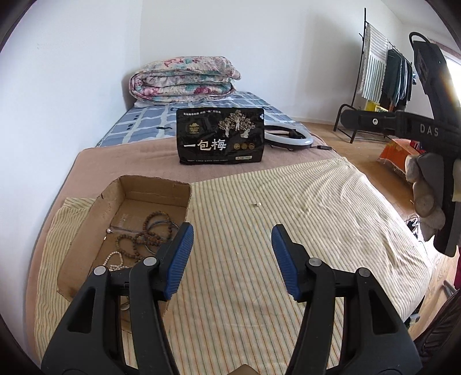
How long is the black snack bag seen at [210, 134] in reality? 23.3 cm
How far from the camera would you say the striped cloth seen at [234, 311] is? 20.0 cm
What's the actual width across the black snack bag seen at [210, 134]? 15.0 cm
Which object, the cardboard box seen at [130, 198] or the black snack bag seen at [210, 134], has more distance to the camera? The black snack bag
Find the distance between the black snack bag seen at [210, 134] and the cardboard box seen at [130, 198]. 25.4 cm
